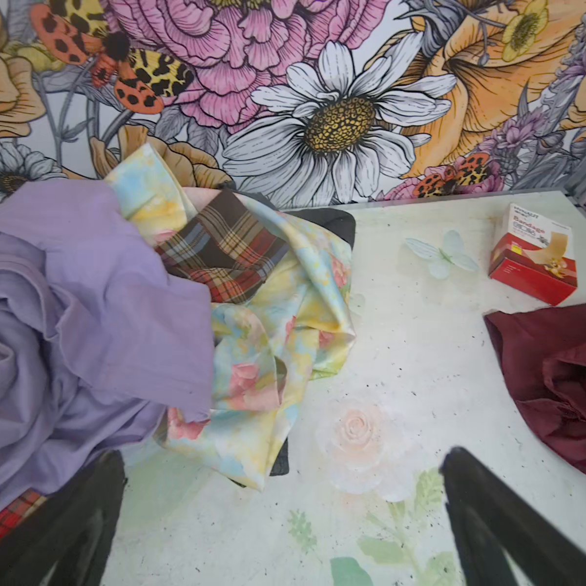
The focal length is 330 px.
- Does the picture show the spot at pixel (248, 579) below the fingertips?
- Yes.
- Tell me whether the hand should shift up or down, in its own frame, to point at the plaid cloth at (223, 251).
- Down.
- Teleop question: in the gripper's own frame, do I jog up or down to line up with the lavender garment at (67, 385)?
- Down.
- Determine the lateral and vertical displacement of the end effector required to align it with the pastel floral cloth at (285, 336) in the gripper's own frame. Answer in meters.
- Right by 0.003 m; down by 0.111 m.
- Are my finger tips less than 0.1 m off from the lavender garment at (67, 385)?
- No.
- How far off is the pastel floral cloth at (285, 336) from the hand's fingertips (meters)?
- About 0.245 m.
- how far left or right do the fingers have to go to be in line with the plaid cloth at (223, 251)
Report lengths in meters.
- Left by 0.065 m.
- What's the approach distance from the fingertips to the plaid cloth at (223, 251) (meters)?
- About 0.285 m.
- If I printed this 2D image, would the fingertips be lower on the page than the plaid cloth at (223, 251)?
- Yes.
